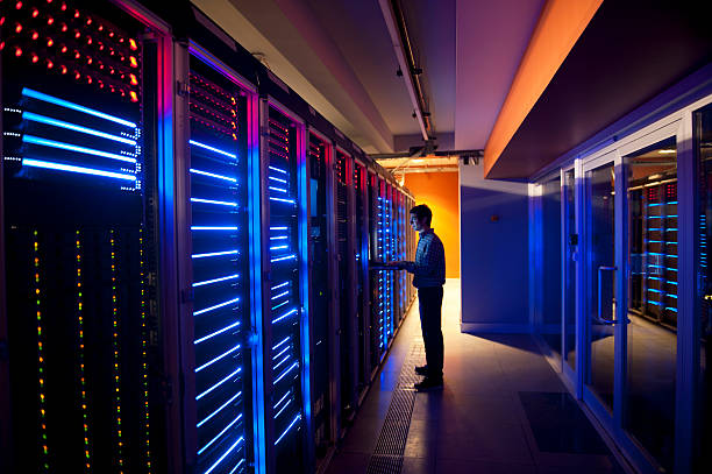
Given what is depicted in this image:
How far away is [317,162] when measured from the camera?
2555 millimetres

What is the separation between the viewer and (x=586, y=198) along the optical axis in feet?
11.8

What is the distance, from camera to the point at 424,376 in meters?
4.34

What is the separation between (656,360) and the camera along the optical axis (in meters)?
4.59

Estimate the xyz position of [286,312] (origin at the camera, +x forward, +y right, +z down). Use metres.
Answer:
(2.10, -0.35, 0.39)

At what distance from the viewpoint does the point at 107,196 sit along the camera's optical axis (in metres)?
0.95

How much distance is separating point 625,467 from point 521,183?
13.9ft

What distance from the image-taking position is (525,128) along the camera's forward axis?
299cm

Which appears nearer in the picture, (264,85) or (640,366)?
(264,85)

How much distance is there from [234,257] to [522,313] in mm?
5507

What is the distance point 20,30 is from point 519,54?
8.98 feet

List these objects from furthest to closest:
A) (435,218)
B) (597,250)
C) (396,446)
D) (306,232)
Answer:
(435,218) → (597,250) → (396,446) → (306,232)

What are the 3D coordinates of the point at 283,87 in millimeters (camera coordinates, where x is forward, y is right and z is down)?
(1965, -349, -714)

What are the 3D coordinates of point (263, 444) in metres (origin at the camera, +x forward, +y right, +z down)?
(1.70, -0.38, 0.86)

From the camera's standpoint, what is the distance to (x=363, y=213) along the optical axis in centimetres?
372

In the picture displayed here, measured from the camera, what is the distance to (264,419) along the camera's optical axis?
1713 mm

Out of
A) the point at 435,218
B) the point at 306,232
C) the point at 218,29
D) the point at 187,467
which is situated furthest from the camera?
the point at 435,218

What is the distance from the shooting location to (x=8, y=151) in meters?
0.74

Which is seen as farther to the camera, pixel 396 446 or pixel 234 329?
pixel 396 446

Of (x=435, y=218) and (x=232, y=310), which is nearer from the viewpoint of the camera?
(x=232, y=310)

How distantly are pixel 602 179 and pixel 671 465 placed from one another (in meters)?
2.62

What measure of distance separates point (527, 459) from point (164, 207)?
9.19 feet

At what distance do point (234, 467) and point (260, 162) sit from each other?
1213 mm
